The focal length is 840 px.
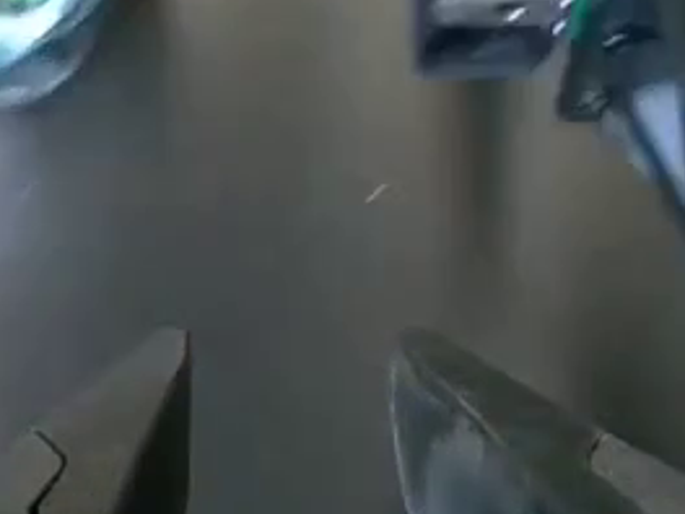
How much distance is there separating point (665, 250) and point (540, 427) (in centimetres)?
26.2

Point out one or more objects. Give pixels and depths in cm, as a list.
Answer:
- mat (284, 427): 28.6 cm

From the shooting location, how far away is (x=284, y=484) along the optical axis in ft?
0.894

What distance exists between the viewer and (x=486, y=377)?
0.093 m

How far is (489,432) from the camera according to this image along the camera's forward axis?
0.079m

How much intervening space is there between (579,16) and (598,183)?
191 millimetres

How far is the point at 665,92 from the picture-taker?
0.547 feet

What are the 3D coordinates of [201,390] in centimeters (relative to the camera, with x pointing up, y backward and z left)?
(-4.8, -29.8, 5.1)

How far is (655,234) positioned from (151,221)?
199 mm

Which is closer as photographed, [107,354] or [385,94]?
[107,354]

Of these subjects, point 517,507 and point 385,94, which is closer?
point 517,507

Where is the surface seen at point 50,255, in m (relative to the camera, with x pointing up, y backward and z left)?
(0.000, -0.350, 0.126)

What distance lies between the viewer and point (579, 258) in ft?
1.066

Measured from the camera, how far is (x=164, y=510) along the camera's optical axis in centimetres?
8.0

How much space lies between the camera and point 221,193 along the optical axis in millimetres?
366

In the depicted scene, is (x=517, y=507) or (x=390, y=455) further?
(x=390, y=455)

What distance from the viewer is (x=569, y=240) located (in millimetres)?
331

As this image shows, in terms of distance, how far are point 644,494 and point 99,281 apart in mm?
295
